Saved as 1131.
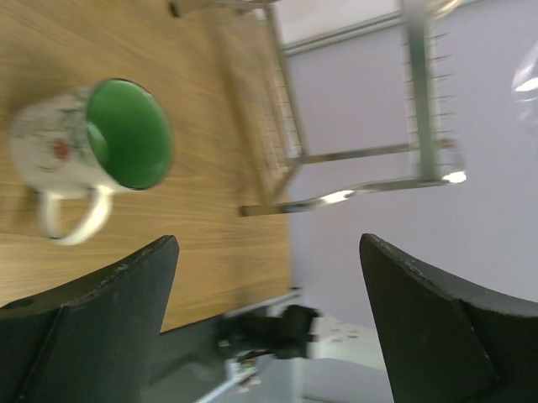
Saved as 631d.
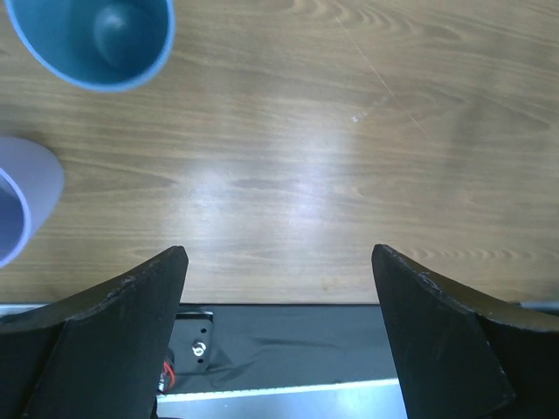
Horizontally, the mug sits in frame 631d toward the left.
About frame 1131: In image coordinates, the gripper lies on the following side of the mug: right.
